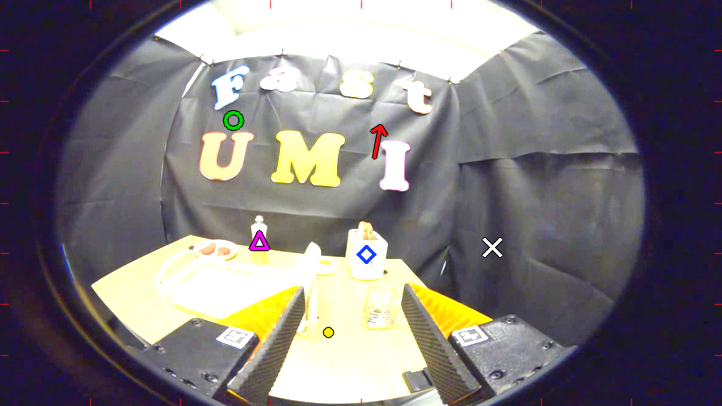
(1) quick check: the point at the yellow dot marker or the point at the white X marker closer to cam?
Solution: The point at the yellow dot marker
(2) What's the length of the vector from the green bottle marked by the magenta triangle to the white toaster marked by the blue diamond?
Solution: 41.1 cm
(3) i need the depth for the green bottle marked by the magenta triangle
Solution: 67.3 cm
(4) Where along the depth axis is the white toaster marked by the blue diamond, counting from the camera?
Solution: 66.9 cm
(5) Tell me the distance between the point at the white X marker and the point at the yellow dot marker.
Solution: 78.3 cm
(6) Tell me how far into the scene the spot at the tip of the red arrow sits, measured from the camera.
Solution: 102.5 cm
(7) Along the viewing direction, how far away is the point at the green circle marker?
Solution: 81.1 cm
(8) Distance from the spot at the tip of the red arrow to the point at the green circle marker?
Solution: 81.9 cm
